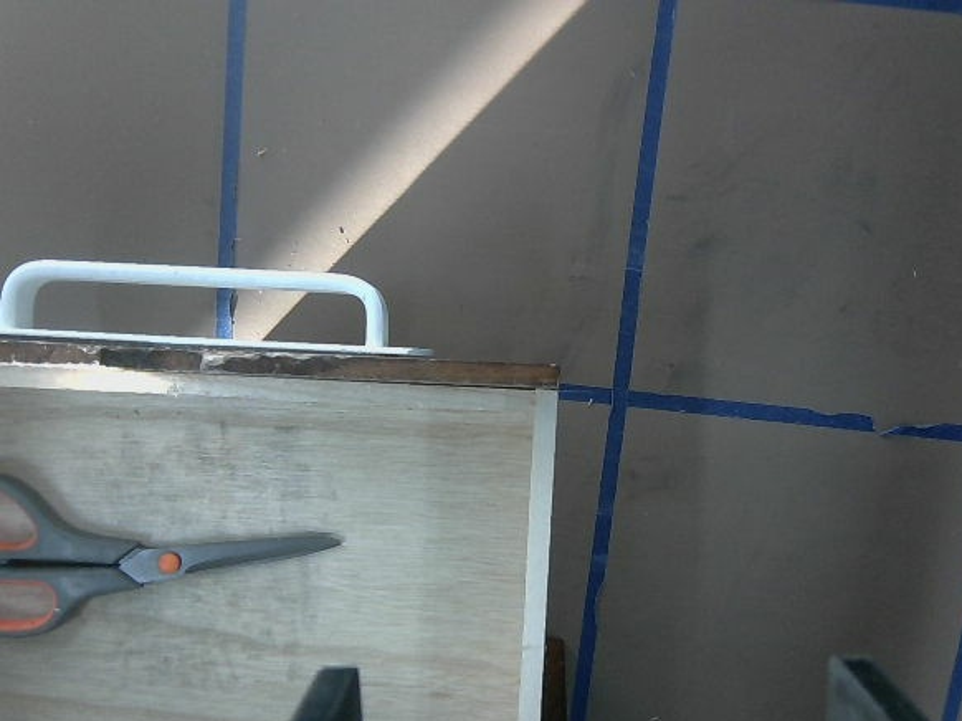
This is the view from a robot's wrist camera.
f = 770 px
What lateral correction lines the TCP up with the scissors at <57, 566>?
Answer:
23.7 centimetres left to line up with the scissors at <57, 566>.
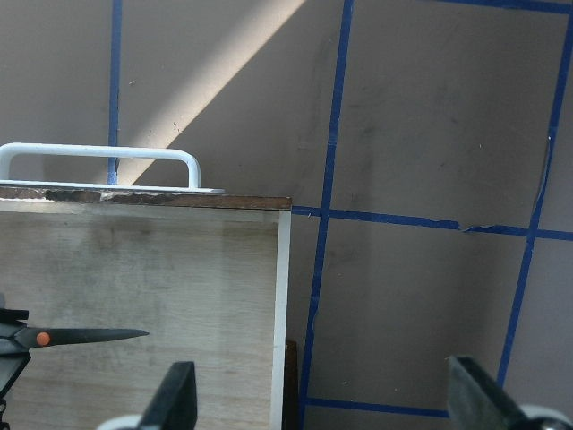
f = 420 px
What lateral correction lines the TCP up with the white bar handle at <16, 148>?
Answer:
22.8 centimetres left to line up with the white bar handle at <16, 148>.
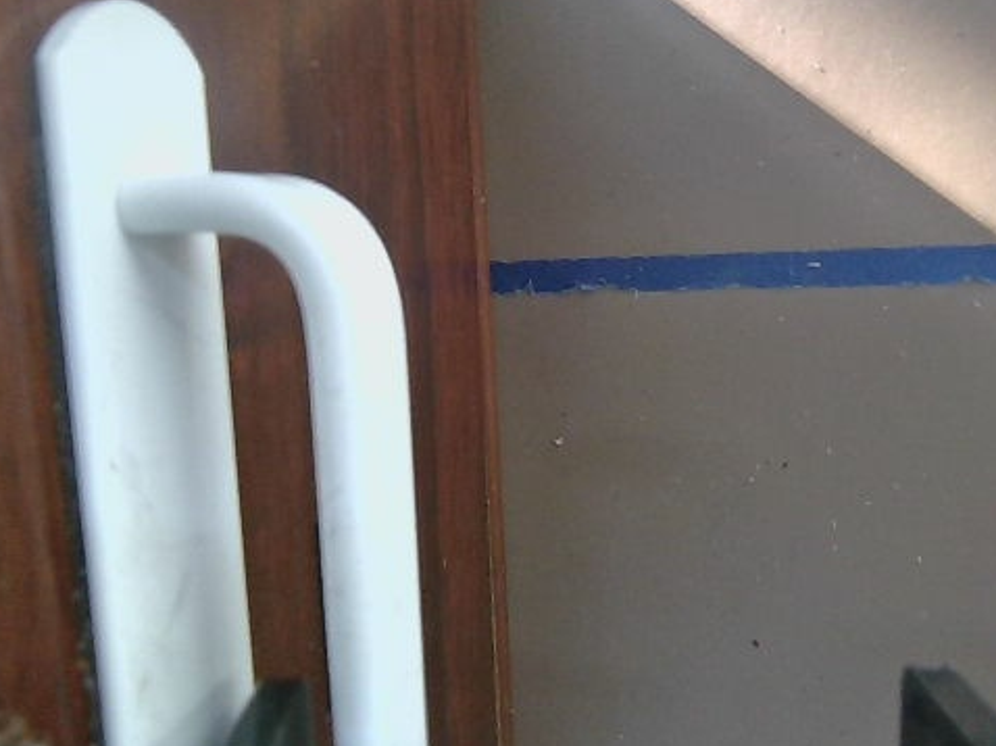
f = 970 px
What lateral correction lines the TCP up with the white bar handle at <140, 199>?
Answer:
5.7 centimetres left to line up with the white bar handle at <140, 199>.
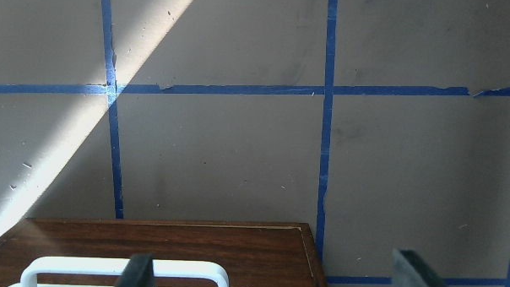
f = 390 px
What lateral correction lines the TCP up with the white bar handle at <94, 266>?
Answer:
12.9 centimetres left to line up with the white bar handle at <94, 266>.
